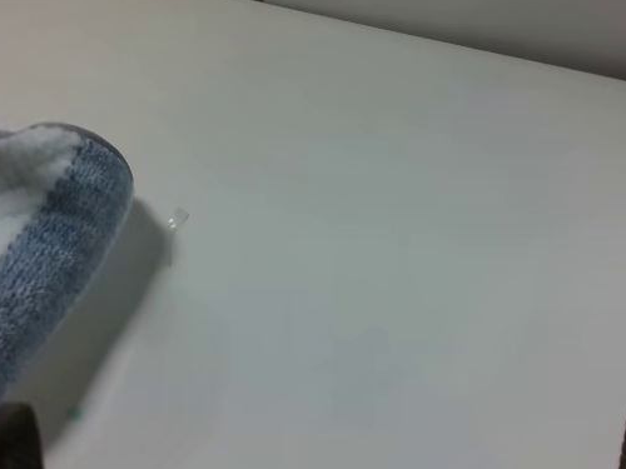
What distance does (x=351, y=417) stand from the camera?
0.329 metres

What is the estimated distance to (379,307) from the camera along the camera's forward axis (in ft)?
1.243

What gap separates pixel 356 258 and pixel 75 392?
6.22 inches

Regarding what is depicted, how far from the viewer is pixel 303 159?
0.454 metres

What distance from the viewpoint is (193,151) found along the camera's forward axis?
0.437 m

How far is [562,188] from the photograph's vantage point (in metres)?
0.483

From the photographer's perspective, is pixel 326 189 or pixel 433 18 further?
pixel 433 18

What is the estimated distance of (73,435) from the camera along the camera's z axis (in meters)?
0.298

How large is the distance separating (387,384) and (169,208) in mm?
147

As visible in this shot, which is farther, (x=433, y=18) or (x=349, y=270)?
(x=433, y=18)

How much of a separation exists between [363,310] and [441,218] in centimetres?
9.3

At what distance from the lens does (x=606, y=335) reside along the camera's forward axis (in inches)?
15.58

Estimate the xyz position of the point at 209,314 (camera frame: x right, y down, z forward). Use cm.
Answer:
(-4.8, 3.7, 35.4)

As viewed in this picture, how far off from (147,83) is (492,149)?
224mm

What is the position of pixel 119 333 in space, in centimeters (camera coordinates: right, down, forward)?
(-8.6, 4.4, 33.8)

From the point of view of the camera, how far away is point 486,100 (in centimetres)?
54.1
